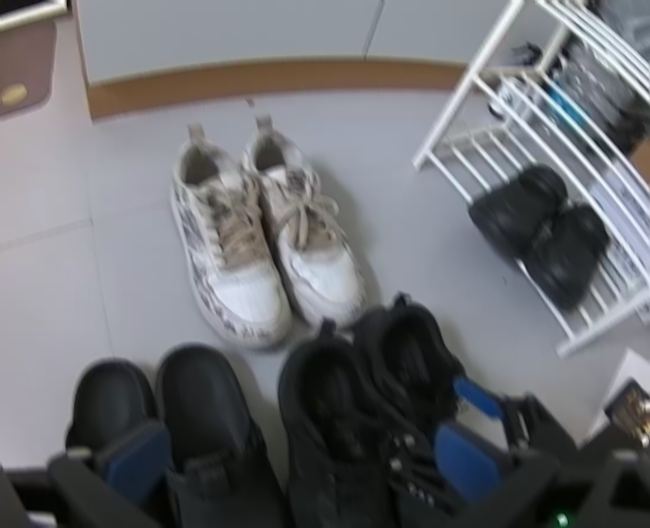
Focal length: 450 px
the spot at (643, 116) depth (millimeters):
894
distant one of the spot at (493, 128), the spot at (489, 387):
spot at (493, 128)
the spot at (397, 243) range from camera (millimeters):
683
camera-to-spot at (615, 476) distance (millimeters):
71
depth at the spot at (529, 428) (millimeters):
315
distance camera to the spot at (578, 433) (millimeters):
587
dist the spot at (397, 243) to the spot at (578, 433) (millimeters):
424
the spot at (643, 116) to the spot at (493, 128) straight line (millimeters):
489
